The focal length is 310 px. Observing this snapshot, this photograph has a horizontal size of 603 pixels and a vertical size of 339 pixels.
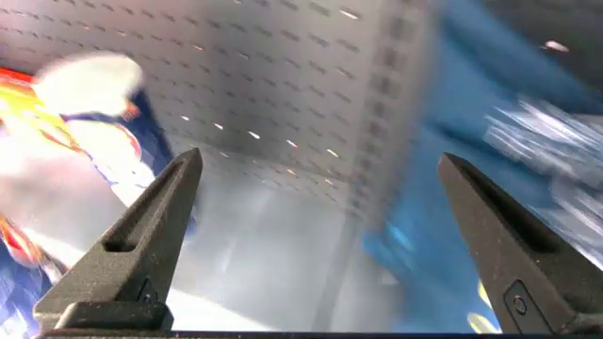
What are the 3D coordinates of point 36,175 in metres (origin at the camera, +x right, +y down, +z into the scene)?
(-0.408, 0.018, 0.471)

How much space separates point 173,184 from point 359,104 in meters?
0.216

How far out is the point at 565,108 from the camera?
0.209m

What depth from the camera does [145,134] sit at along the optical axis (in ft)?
0.849

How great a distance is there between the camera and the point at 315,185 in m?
0.384

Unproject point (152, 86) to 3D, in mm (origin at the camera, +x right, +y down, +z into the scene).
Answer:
(-176, -90, 360)

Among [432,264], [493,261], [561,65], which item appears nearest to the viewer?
[493,261]

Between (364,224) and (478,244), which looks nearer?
(478,244)

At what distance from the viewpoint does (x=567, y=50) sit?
0.208 meters

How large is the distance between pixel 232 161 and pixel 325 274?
0.595 ft

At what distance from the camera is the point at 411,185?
26.3 centimetres

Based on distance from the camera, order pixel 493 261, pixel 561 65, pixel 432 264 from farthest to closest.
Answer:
pixel 432 264 > pixel 561 65 > pixel 493 261

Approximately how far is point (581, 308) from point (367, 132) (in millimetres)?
246

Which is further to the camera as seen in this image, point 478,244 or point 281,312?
point 281,312

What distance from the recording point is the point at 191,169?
111mm

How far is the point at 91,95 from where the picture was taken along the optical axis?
0.232 metres

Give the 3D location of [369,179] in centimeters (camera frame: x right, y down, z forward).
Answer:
(7.2, 1.6, 34.5)

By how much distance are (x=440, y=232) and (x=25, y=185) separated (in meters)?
0.561

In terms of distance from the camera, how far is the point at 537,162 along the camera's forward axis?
0.199 metres

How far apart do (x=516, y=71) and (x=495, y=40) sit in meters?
0.025

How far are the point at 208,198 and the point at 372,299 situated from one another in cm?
24.7

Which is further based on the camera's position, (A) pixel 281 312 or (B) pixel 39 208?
(B) pixel 39 208

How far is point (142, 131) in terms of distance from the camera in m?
0.255
